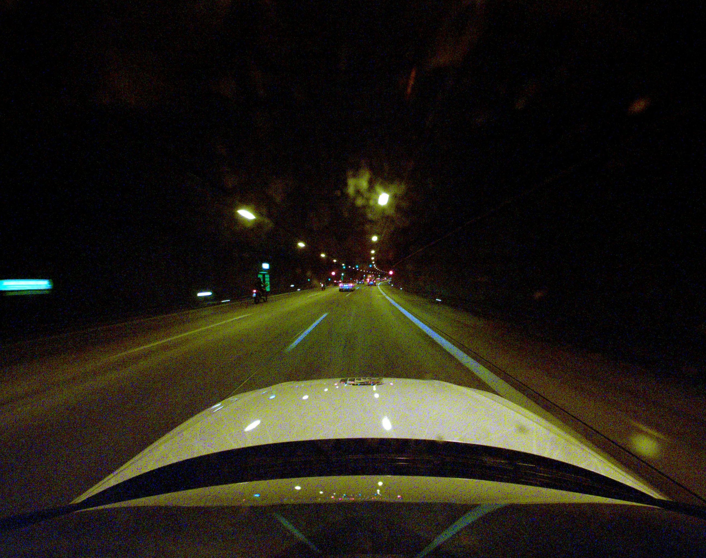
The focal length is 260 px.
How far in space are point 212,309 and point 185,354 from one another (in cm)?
983

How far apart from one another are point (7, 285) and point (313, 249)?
75.2 ft

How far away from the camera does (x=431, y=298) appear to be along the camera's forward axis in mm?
18626

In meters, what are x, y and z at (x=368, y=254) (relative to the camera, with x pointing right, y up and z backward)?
(1.56, 3.37, -39.80)

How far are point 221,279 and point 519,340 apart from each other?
1909cm

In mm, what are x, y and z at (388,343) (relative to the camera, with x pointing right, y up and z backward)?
(723, -1542, -6282)

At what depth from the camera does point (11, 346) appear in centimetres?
650

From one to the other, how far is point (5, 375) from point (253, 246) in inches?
790

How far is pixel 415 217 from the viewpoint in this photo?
53.1 feet

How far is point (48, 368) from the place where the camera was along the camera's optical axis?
4772mm

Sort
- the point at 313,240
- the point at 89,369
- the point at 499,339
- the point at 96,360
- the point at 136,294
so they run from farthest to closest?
the point at 313,240 > the point at 136,294 > the point at 499,339 > the point at 96,360 > the point at 89,369

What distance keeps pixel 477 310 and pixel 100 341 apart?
12.8 m

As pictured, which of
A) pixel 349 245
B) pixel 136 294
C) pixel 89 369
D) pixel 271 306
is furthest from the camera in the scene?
pixel 349 245

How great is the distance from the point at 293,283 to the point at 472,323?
3185 cm

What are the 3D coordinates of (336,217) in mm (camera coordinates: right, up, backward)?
(-1228, 3407, -15155)

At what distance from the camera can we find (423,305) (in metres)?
15.2

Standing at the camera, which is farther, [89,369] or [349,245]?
[349,245]

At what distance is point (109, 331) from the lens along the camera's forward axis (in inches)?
325

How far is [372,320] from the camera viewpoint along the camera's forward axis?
9.62 metres

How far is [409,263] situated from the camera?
3332 centimetres

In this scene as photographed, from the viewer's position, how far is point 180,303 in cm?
1500

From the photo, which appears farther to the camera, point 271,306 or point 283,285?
point 283,285

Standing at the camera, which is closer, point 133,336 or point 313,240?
point 133,336
